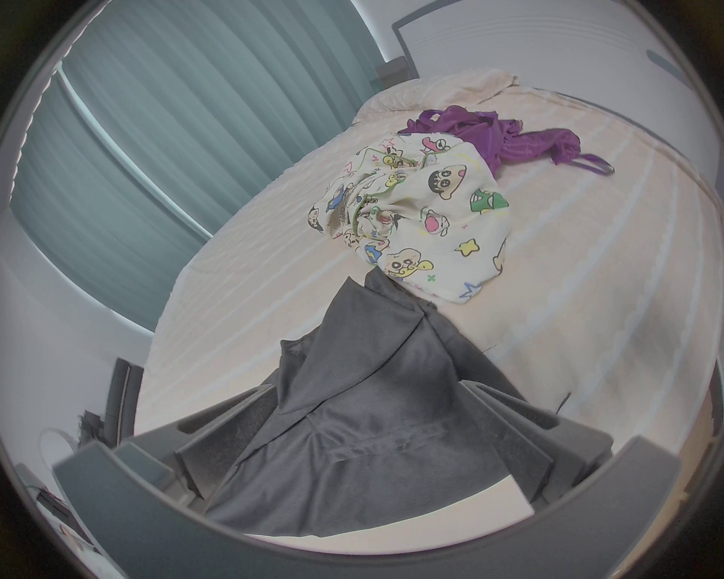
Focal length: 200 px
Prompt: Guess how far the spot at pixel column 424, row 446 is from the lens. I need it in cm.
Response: 12.8 centimetres

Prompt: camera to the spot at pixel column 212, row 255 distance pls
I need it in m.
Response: 0.751 metres

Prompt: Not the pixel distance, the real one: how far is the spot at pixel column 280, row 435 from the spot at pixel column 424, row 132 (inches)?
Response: 18.6 inches

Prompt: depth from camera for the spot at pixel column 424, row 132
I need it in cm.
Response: 25.6 centimetres

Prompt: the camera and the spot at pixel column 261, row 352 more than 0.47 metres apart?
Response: No

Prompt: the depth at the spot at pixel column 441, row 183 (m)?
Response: 0.199 metres

